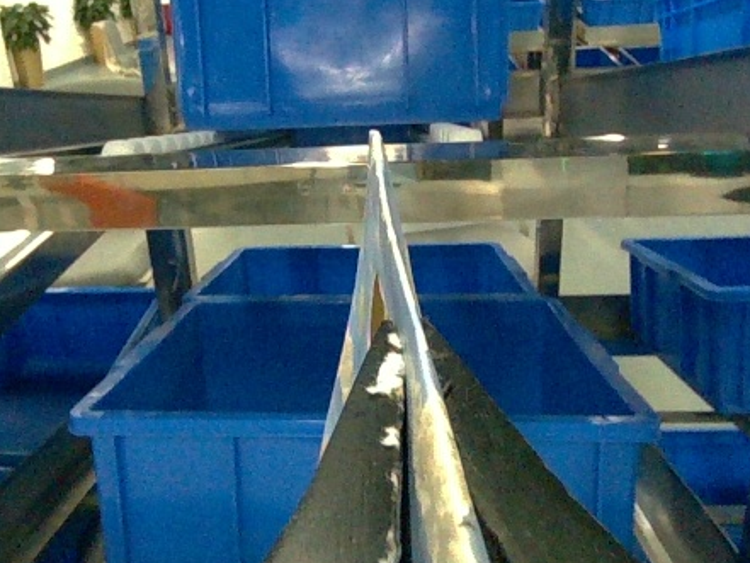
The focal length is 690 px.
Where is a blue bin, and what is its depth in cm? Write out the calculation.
Position in the image: (364, 33)
Endpoints: (175, 42), (506, 28)
Size in pixels = √((506 − 175)² + (42 − 28)²) = 331 px
True size ≈ 32.4 cm
Depth = focal length × true size / size in pixels = 690 × 32.4 / 331 = 67.5 cm
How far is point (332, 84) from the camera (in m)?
0.676
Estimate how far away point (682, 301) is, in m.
0.946
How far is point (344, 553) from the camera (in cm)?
6.0
